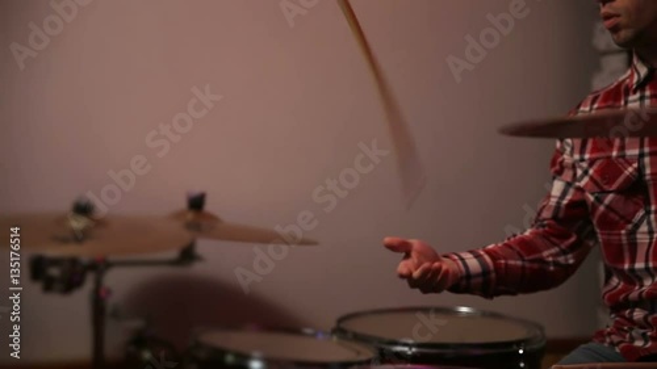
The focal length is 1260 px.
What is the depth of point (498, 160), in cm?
240.4
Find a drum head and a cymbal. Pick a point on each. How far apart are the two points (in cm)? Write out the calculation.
Drum head: at (439, 328), depth ≈ 231.5 cm
Cymbal: at (231, 230), depth ≈ 210.5 cm
Difference across the image ≈ 41.2 cm
Depth difference = 231.5 - 210.5 = 21.0 cm
Distance = √(difference across the image² + depth difference²) = √(41.2² + 21.0²) = 46.2 cm
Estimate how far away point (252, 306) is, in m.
2.20
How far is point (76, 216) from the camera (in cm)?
199.8
